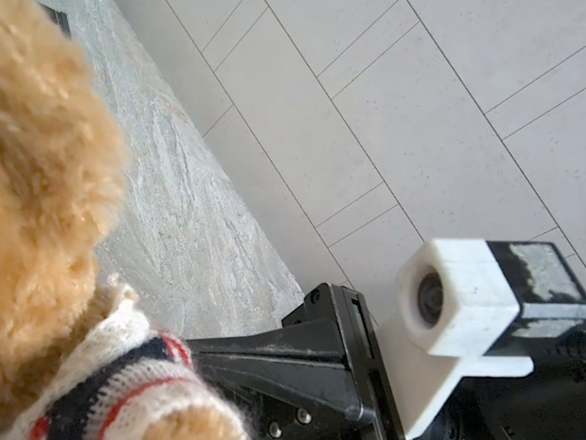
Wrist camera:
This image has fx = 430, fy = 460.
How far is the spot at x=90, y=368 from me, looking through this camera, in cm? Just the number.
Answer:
9.5
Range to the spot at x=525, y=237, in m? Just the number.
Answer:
0.679
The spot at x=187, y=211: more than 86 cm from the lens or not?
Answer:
no
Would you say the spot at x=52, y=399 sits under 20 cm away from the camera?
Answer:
yes
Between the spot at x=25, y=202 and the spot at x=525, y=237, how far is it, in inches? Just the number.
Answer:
27.0
